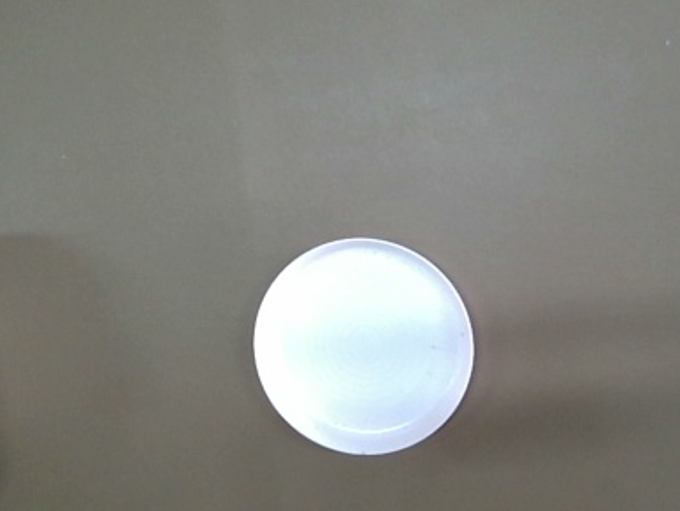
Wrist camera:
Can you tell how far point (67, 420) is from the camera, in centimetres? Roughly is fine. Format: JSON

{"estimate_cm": 64}

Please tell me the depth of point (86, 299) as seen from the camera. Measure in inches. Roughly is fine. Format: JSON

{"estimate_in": 25}

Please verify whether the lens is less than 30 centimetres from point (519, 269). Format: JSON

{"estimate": false}

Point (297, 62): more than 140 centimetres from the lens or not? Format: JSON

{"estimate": false}

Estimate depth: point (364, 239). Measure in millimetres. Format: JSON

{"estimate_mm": 559}

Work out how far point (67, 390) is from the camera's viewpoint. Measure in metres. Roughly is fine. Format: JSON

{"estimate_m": 0.64}

